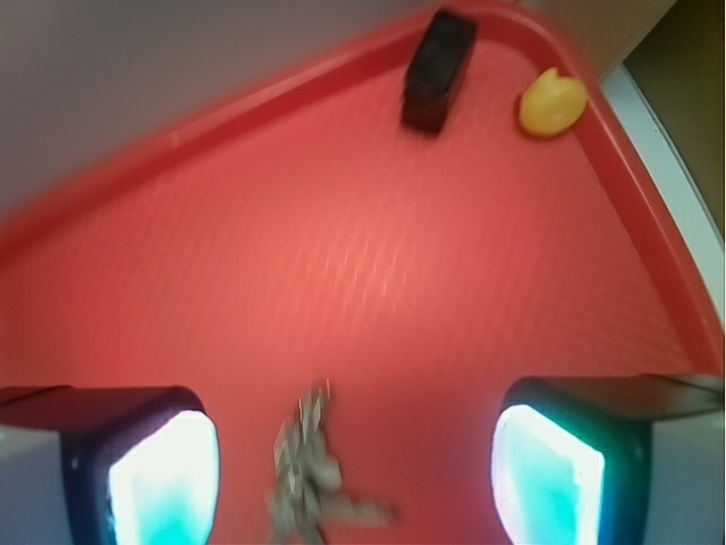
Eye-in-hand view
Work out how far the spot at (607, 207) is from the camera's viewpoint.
approximately 207 mm
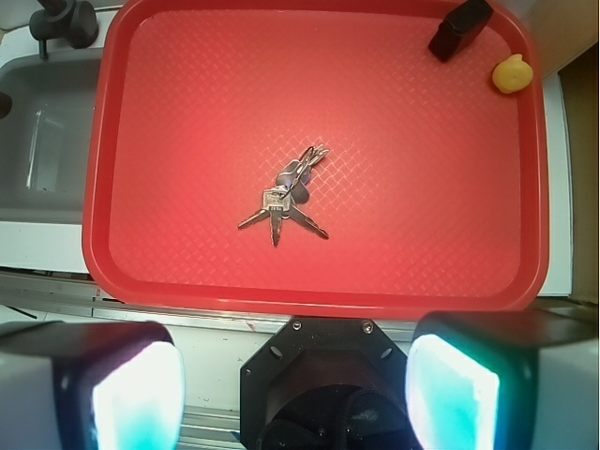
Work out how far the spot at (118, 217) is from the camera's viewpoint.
approximately 283 mm
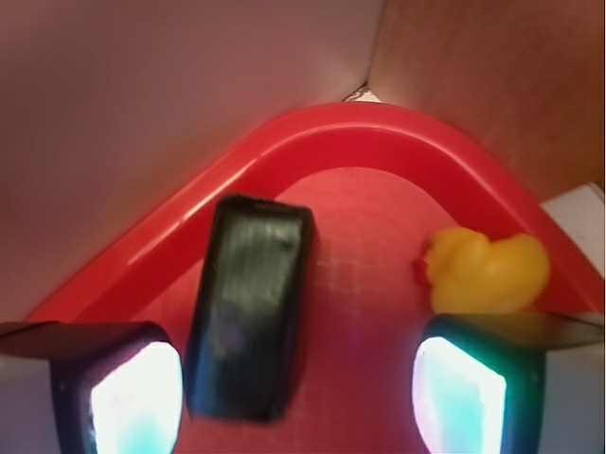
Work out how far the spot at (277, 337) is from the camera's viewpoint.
approximately 67 mm
